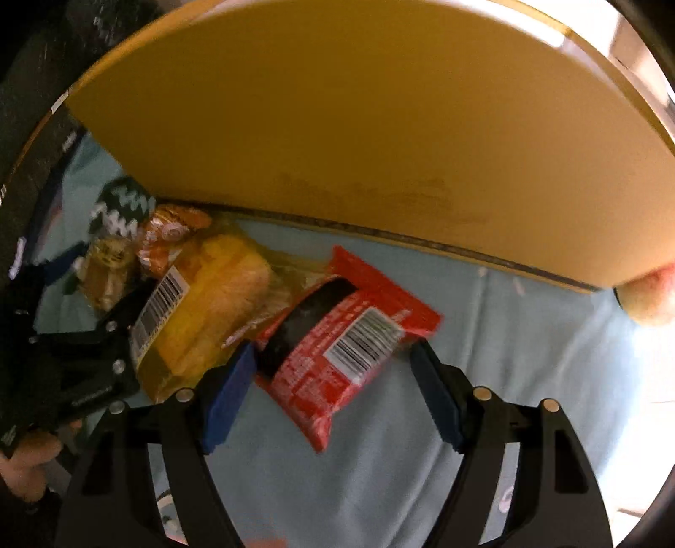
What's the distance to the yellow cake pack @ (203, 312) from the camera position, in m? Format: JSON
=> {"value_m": 0.096}
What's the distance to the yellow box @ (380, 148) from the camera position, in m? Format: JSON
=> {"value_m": 0.069}
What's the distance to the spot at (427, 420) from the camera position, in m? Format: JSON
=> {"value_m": 0.106}
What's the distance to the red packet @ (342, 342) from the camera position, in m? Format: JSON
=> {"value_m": 0.099}
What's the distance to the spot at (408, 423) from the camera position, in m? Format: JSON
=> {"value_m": 0.106}
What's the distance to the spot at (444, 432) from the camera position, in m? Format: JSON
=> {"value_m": 0.070}
